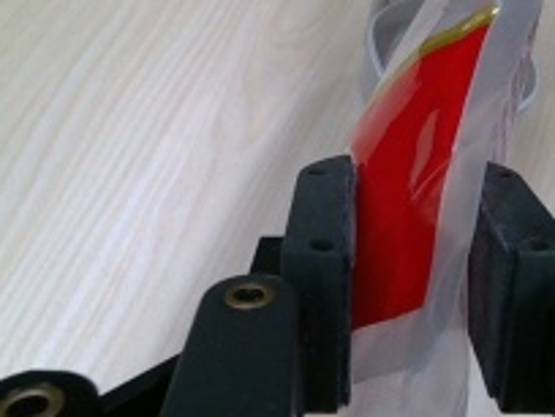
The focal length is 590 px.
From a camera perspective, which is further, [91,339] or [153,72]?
[153,72]

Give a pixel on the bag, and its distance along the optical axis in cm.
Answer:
[420, 189], 10.0 cm

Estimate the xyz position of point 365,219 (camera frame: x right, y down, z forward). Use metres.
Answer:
(0.017, 0.002, 0.112)

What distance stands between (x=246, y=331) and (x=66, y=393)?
20mm

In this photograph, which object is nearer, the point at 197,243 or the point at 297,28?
the point at 197,243

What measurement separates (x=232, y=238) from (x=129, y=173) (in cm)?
7.5

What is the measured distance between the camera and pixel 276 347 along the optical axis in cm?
6.8

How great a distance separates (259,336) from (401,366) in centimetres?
3.8

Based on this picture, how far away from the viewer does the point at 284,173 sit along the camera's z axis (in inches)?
14.25

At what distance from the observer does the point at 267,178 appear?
36.1 centimetres

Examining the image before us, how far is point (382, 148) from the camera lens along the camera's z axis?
0.11 metres

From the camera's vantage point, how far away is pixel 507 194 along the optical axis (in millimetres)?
96

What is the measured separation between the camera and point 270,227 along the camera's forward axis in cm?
34.7

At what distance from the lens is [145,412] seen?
0.07m

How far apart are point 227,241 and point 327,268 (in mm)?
264

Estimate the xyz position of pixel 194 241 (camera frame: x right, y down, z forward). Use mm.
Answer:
(-46, 19, 346)

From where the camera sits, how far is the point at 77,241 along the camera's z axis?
0.35 metres

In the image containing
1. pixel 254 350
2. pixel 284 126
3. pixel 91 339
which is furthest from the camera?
pixel 284 126
